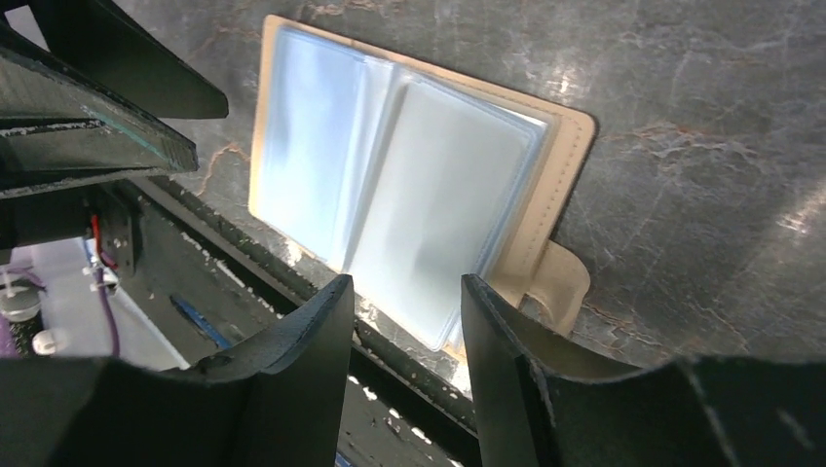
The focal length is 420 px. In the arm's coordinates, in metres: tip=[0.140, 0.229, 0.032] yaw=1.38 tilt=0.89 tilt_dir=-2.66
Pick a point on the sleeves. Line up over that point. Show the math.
Sleeves: pixel (429, 204)
Where the gripper would land: (436, 270)
Gap right in the picture: about -0.004 m
Gap up in the picture: about 0.026 m
Picture right, in the arm's axes = (cos(yaw), sin(yaw)) = (cos(1.38), sin(1.38)) = (0.190, 0.982)
Picture up, in the arm's axes = (-sin(yaw), cos(yaw)) = (-0.982, 0.190)
Move = gap right * picture right + gap up * picture up = -0.004 * (0.190, 0.982) + 0.026 * (-0.982, 0.190) = (-0.026, 0.001) m
New position = tip + move = (0.140, 0.229) + (-0.026, 0.001) = (0.114, 0.230) m
Distance to move = sqrt((-0.026)^2 + 0.001^2) = 0.026 m
Lined up before moving (within 0.02 m)? 0.026 >= 0.02, so no
